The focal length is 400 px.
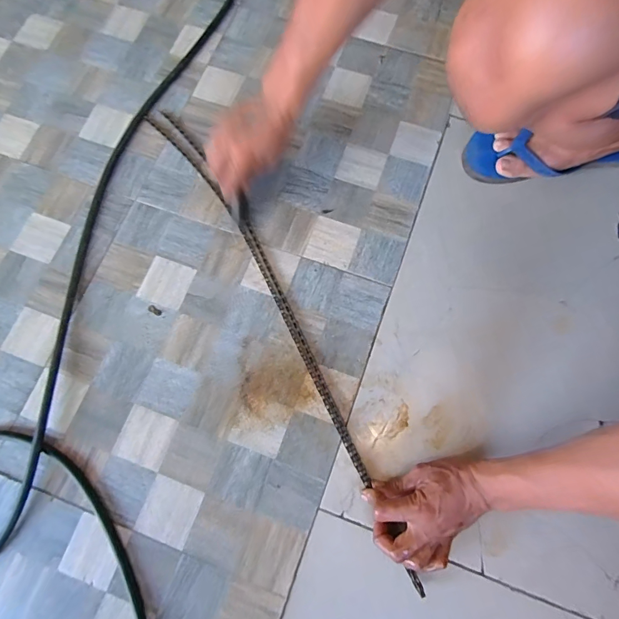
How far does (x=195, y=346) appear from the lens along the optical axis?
1.747 ft

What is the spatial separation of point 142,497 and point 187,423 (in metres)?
0.099

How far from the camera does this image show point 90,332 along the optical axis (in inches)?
21.16

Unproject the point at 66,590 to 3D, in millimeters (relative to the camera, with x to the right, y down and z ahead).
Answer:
(-279, 322, 456)

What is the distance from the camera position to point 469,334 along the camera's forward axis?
1.752ft

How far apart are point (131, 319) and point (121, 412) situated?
0.123 m

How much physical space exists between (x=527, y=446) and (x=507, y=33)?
44.1 centimetres

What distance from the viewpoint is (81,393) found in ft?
1.689

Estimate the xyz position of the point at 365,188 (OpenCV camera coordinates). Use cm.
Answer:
(8.3, -18.1, 59.2)

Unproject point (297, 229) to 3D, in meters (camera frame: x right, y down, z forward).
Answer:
(-0.017, -0.116, 0.577)

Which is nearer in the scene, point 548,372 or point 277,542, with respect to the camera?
point 277,542

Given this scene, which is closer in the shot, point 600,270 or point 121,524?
point 121,524

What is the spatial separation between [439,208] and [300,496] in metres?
0.436

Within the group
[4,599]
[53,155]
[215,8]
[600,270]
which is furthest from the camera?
[215,8]

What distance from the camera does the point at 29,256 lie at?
56.6 cm

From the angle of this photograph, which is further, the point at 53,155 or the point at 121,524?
the point at 53,155

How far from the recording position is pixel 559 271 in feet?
1.806

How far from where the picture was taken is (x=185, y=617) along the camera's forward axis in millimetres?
448

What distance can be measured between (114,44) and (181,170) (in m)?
0.272

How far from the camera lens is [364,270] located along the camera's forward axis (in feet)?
1.831

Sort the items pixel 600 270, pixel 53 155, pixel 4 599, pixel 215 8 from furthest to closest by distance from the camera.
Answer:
pixel 215 8
pixel 53 155
pixel 600 270
pixel 4 599

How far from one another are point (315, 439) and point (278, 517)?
3.89 inches

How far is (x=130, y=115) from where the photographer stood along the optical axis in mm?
630
